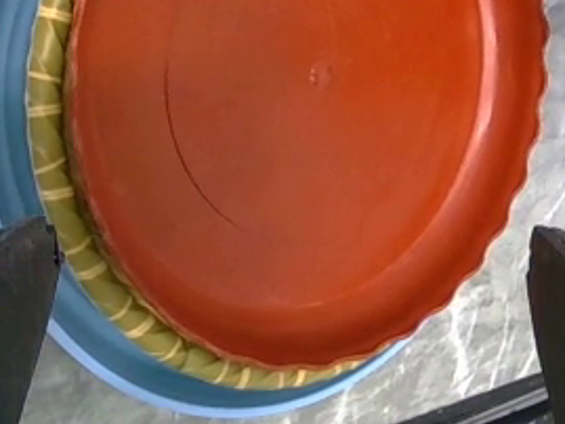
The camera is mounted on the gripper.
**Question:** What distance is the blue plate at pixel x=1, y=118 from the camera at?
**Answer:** About 0.20 metres.

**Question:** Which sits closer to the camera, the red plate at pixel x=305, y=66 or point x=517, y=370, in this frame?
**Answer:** The red plate at pixel x=305, y=66.

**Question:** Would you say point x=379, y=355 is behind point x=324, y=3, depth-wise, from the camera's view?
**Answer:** Yes.

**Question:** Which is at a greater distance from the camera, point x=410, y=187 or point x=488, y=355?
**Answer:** Point x=488, y=355.

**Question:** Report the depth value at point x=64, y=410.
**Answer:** About 0.26 metres.

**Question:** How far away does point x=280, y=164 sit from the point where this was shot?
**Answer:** About 0.25 metres.

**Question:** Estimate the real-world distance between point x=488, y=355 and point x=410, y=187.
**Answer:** About 0.13 metres.

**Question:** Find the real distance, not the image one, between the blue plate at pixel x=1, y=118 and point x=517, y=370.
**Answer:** About 0.27 metres.

